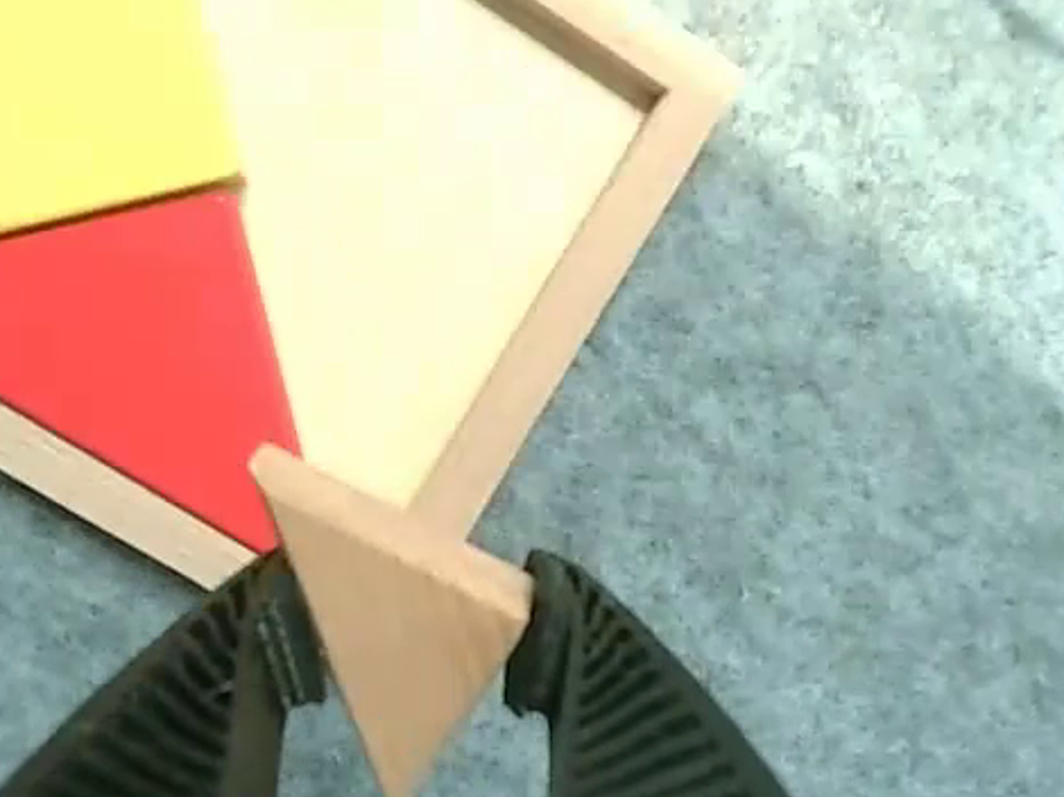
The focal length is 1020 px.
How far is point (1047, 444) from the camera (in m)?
0.189
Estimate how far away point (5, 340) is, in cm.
16.6
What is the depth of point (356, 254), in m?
0.176
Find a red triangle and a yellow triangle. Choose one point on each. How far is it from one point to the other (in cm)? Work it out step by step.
Red triangle: at (114, 327), depth: about 16.7 cm
Yellow triangle: at (69, 100), depth: about 16.3 cm
Gap across the image: about 3.6 cm
Depth gap = 16.7 - 16.3 = 0.4 cm
Straight-line distance = sqrt(gap across the image^2 + depth gap^2) = sqrt(3.6^2 + 0.4^2) = 3.6 cm
